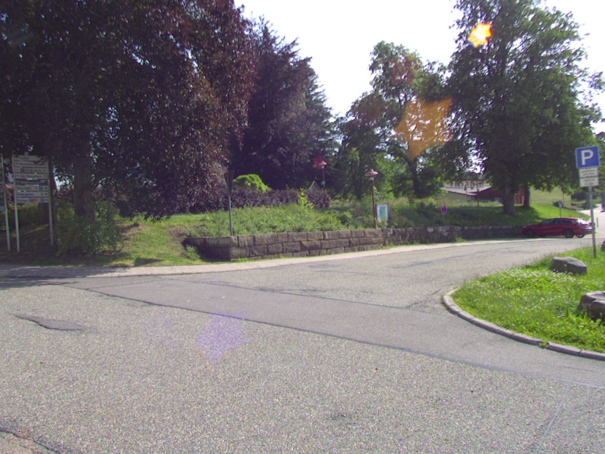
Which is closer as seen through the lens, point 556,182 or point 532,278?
point 532,278

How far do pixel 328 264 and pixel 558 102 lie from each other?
34.2 metres

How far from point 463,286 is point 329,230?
1095 cm

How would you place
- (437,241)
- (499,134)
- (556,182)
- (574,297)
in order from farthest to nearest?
(556,182) → (499,134) → (437,241) → (574,297)

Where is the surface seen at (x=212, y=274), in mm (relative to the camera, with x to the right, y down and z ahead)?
(-2305, 1171, 12663)

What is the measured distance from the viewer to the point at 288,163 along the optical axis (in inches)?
2310

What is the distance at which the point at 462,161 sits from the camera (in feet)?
136

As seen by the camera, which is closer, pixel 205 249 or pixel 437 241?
pixel 205 249

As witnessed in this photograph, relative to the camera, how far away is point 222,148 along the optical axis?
49.3ft

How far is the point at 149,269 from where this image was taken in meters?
13.1

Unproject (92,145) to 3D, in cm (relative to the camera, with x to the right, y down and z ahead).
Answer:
(-551, -208, 1271)

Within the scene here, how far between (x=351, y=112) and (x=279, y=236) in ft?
192

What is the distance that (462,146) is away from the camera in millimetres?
42156

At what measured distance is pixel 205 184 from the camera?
45.7ft

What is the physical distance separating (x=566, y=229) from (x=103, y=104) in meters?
33.3

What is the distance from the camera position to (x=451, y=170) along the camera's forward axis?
4195cm

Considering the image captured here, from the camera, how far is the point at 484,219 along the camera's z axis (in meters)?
41.4

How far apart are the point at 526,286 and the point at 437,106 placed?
36657mm

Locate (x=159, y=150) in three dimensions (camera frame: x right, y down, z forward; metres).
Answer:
(-3.56, -1.84, 12.24)

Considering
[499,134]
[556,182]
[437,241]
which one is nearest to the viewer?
[437,241]

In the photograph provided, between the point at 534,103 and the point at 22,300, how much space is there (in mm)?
39226

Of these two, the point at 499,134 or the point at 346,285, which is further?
the point at 499,134

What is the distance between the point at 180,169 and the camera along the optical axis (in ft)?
45.3
